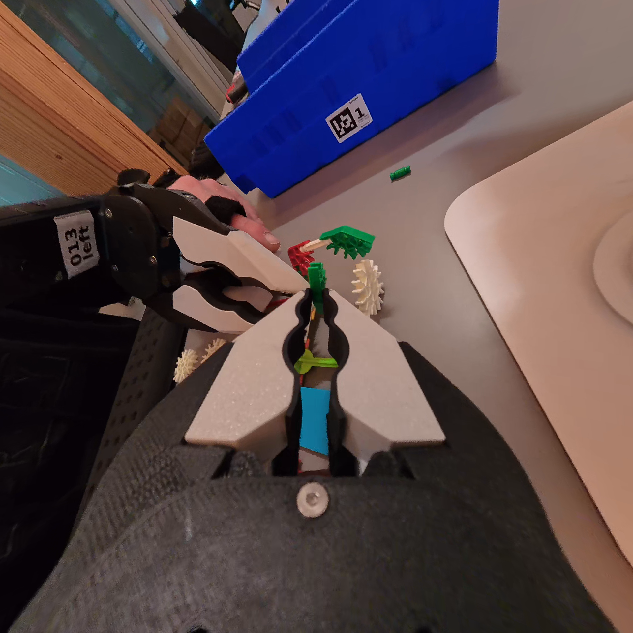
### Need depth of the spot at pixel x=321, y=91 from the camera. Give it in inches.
9.8 in

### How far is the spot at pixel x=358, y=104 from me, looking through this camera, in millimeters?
262 mm

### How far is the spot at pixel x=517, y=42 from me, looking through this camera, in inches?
9.1 in

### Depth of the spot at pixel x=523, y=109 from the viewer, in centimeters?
19.9 cm

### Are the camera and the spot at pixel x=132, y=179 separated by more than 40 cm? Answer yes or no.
Yes

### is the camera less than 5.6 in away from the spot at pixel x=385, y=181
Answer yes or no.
No

